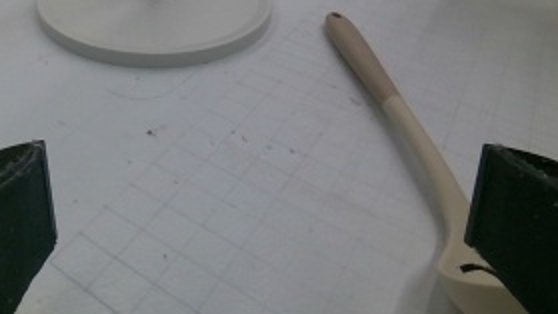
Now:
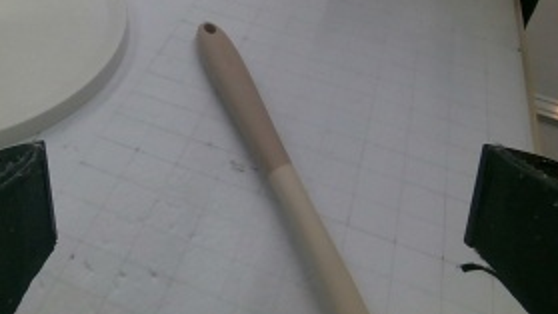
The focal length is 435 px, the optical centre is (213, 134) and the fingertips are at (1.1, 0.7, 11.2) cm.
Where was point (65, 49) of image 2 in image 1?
[227, 15]
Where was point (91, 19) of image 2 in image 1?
[245, 0]
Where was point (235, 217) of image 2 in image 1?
[353, 129]
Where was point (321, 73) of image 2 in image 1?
[424, 56]
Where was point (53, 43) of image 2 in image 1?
[218, 11]
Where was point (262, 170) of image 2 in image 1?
[375, 104]
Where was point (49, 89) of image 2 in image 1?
[216, 35]
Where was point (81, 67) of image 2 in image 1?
[239, 26]
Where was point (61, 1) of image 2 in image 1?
out of view
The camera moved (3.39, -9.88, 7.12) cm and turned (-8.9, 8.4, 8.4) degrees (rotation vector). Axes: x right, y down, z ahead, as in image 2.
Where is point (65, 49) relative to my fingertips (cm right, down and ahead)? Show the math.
In image 1: (227, 15)
Lens distortion: small
With the camera's turn undone = (227, 15) rotated by (8.9, -8.4, -8.4) degrees = (138, -59)
Disparity in y = -59 - 49 = -108 px
Pixels from centre = -59 - 134 = -193 px
Depth = (focal length * move down - pixels from centre * move ahead) / disparity = (435 * (-9.88) - (-193) * 7.12) / (-108) = (-4297.8 - (-1374.16)) / (-108) = -2923.64 / (-108) = 27.1 cm
Right of the camera = (x - centre x) * depth / focal length = (65 - 213) * 27.1 / 435 = -9.2 cm
Down from the camera = (y - centre y) * depth / focal length = (49 - 134) * 27.1 / 435 = -5.3 cm
From the fingertips = (right, down, depth) - fingertips = (-9.2, -5.3, 27.1) - (1.1, 0.7, 11.2) = (-10.3, -6.0, 15.9) cm
Between the fingers? no
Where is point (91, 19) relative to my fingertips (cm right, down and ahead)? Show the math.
In image 1: (245, 0)
Lens distortion: small
With the camera's turn undone = (245, 0) rotated by (8.9, -8.4, -8.4) degrees = (155, -78)
Disparity in y = -78 - 19 = -97 px
Pixels from centre = -78 - 134 = -212 px
Depth = (focal length * move down - pixels from centre * move ahead) / disparity = (435 * (-9.88) - (-212) * 7.12) / (-97) = (-4297.8 - (-1509.44)) / (-97) = -2788.36 / (-97) = 28.7 cm
Right of the camera = (x - centre x) * depth / focal length = (91 - 213) * 28.7 / 435 = -8.0 cm
Down from the camera = (y - centre y) * depth / focal length = (19 - 134) * 28.7 / 435 = -7.6 cm
From the fingertips = (right, down, depth) - fingertips = (-8.0, -7.6, 28.7) - (1.1, 0.7, 11.2) = (-9.1, -8.3, 17.5) cm
Between the fingers? no
